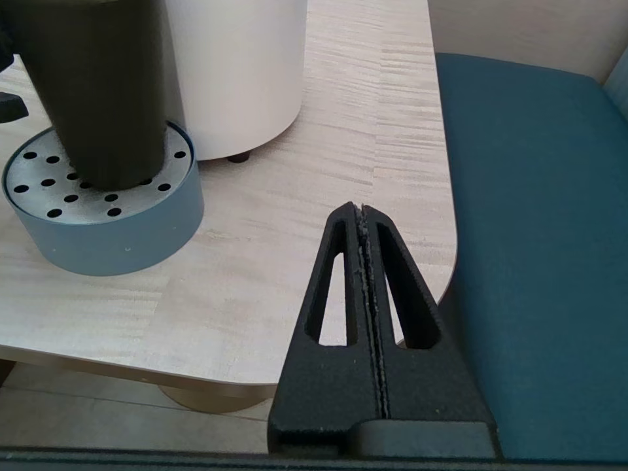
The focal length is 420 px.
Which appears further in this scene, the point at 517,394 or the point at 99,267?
the point at 517,394

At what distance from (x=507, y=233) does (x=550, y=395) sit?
11.64 inches

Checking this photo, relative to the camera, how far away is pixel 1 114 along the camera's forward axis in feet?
0.70

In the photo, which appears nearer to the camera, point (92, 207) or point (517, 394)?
point (92, 207)

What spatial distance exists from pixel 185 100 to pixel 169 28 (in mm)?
52

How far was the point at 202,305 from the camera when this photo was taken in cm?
27.7

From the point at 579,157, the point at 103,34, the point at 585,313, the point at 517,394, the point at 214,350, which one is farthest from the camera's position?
the point at 579,157

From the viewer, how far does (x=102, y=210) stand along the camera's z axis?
0.857ft

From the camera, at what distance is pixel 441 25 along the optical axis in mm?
1216

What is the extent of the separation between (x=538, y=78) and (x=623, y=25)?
271 millimetres

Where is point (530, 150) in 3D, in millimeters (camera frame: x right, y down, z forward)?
(480, -187, 924)

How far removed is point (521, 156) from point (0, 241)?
0.93m

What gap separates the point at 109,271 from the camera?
0.925ft

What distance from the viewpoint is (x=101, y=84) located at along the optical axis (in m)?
0.22

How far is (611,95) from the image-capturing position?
3.703 ft

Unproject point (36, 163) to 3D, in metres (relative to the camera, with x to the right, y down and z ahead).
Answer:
(-0.188, -0.049, 0.286)

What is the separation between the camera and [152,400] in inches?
40.44

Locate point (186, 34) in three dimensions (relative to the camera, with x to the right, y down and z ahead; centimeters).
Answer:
(-8.4, -13.3, 27.9)

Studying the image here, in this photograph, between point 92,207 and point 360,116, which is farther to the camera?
point 360,116

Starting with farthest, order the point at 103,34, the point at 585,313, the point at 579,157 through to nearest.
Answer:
the point at 579,157 → the point at 585,313 → the point at 103,34

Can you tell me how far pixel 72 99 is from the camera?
0.731ft

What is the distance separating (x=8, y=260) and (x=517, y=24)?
1.34 metres

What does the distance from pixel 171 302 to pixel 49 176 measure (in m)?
0.12
